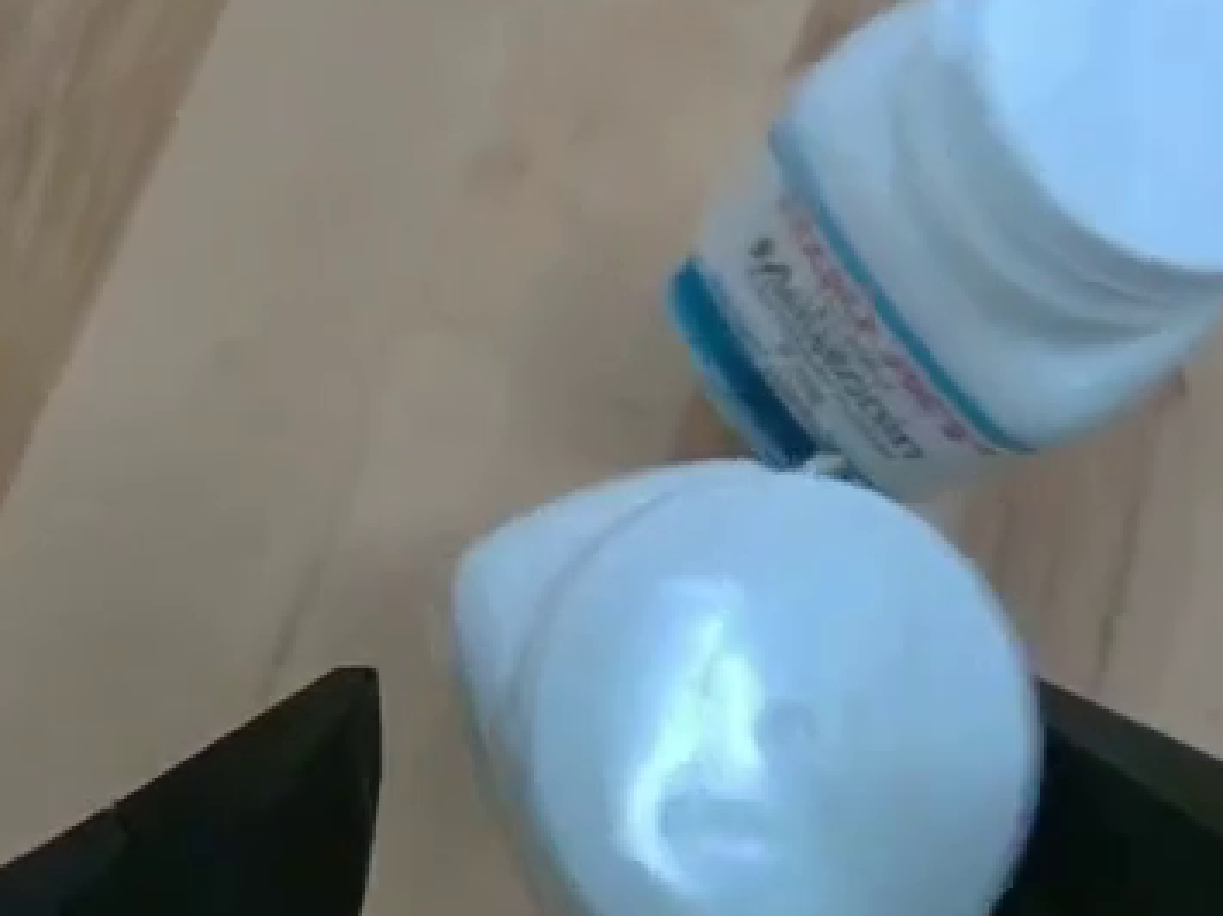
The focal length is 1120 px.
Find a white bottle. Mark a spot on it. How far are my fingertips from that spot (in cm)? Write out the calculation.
Where the fingertips would meet: pixel (662, 716), depth ≈ 10.9 cm
White bottle: pixel (1076, 142), depth ≈ 9.6 cm
Ahead = object depth − fingertip depth = 9.6 − 10.9 = -1.3 cm
Right of the fingertips ≈ 3.5 cm
Down from the fingertips ≈ -5.2 cm
Total distance = √(ahead² + right² + down²) = √((-1.3)² + 3.5² + (-5.2)²) = 6.4 cm
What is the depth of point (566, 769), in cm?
8.2
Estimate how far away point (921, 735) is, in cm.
8.3
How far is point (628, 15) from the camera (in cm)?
18.7
